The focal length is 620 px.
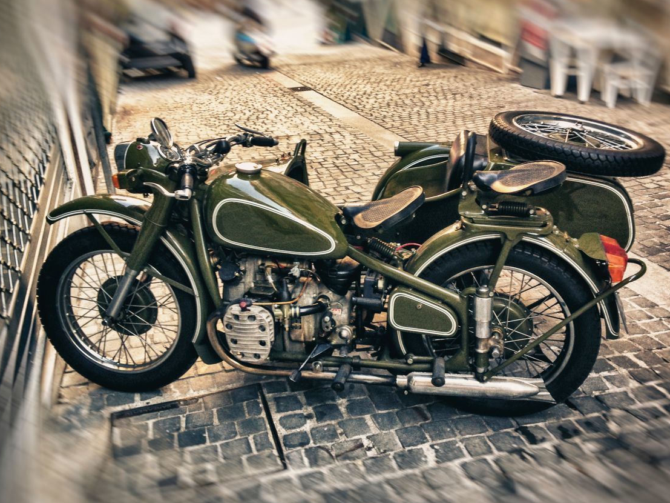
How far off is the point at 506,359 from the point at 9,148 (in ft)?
7.82

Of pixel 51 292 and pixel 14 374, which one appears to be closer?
pixel 14 374

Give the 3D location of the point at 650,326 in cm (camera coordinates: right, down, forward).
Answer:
(199, 47, 391)

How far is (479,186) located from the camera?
2.82 meters

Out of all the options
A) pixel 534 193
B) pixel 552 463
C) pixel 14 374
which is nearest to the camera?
pixel 552 463

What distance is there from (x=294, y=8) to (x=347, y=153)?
663 cm

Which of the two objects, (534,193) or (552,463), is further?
(534,193)

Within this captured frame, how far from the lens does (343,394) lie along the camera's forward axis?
335cm

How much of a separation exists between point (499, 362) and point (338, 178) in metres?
3.65

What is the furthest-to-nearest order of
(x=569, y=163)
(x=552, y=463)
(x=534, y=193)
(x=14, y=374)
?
(x=569, y=163) > (x=534, y=193) > (x=14, y=374) > (x=552, y=463)

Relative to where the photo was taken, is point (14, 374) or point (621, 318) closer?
point (14, 374)

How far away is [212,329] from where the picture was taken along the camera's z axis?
3060 millimetres

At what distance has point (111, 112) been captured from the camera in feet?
3.91

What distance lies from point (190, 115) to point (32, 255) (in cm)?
314

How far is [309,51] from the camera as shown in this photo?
916 millimetres

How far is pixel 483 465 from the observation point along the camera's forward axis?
8.78ft

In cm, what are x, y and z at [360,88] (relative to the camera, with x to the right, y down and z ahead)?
(39, -252, 958)

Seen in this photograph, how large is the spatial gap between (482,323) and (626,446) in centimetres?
193

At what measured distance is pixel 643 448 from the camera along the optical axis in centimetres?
94

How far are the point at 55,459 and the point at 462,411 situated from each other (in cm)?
269

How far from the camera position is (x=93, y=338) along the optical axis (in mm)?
3706

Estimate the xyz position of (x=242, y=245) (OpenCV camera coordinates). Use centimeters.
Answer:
(-43, -3, 288)

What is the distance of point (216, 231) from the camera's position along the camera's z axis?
2882 mm
